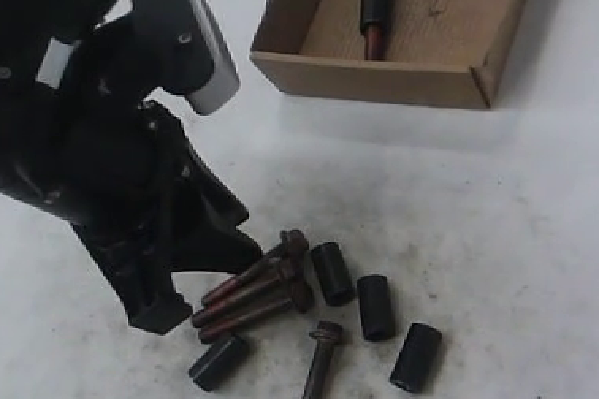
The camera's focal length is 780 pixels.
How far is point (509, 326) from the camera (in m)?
0.406
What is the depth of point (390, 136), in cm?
47.9
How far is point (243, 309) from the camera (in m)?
0.464
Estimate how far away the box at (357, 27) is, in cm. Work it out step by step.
Physical size ≈ 16.5 cm
Edge pixels: (259, 27), (515, 27)
Apparent size = 515 - 259 = 256 px
Depth = focal length · physical size / apparent size = 780 · 16.5 / 256 = 50.3 cm
